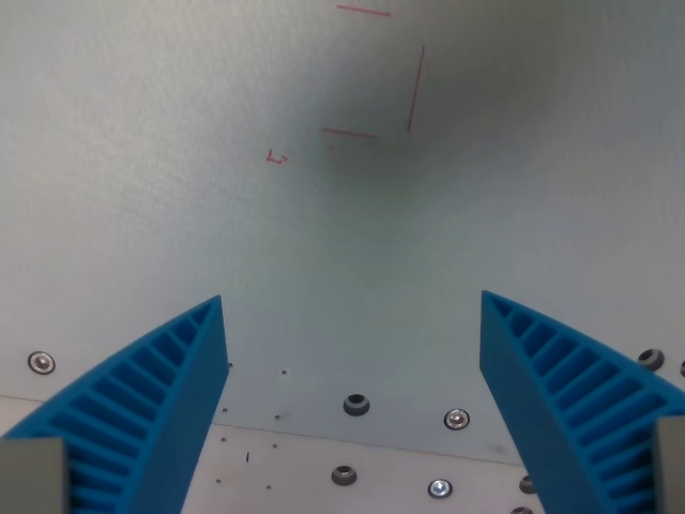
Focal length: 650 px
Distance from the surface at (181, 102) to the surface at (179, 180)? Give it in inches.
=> 1.8
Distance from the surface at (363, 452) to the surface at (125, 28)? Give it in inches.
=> 12.2
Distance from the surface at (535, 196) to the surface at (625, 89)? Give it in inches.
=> 2.9
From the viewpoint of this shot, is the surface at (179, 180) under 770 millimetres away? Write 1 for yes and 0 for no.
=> 1
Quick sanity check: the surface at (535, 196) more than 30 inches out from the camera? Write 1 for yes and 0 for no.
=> 0
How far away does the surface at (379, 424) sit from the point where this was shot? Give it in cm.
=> 45.1
